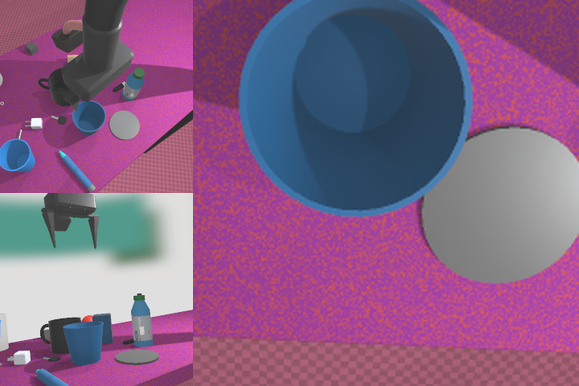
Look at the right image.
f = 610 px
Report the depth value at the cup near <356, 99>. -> Somewhere near 319 millimetres.
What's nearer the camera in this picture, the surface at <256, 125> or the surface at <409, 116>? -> That would be the surface at <256, 125>.
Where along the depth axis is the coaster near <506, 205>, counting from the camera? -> The depth is 345 millimetres.
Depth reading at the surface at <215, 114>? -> 320 millimetres from the camera.
